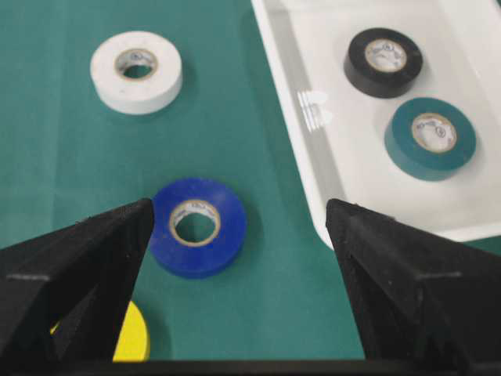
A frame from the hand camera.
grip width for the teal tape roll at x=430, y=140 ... 68 mm
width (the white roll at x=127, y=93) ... 75 mm
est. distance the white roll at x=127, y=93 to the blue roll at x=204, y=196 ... 113 mm
